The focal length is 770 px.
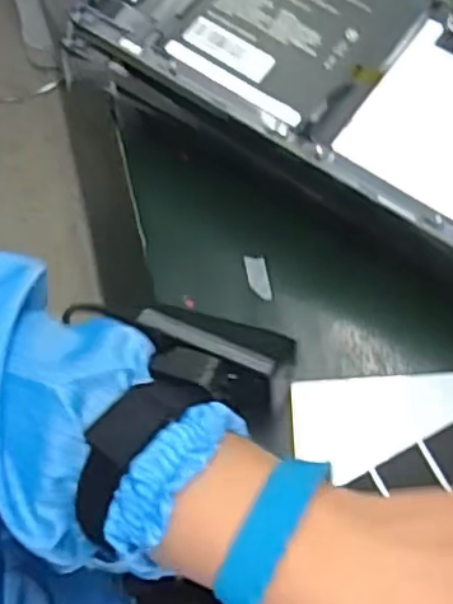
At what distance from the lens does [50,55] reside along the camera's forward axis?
1.308 meters

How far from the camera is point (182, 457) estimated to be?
0.295 metres

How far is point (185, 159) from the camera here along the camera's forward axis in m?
0.436

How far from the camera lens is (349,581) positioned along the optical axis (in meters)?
0.268

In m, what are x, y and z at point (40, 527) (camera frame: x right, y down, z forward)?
(-0.070, 0.087, 0.306)

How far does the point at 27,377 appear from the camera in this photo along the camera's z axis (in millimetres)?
312

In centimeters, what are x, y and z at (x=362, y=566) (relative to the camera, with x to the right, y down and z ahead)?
(4.8, 9.4, 26.8)

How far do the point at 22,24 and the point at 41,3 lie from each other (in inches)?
2.46

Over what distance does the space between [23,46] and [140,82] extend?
1021 millimetres

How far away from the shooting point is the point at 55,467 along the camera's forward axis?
0.986ft

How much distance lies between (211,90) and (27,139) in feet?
3.564

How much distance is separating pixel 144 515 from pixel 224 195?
0.194m

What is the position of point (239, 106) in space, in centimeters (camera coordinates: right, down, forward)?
(0.7, -8.8, 34.8)

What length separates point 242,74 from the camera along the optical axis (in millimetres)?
352

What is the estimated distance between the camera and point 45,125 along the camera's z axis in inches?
53.62

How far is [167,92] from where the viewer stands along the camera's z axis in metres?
0.371

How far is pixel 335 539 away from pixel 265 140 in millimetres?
173
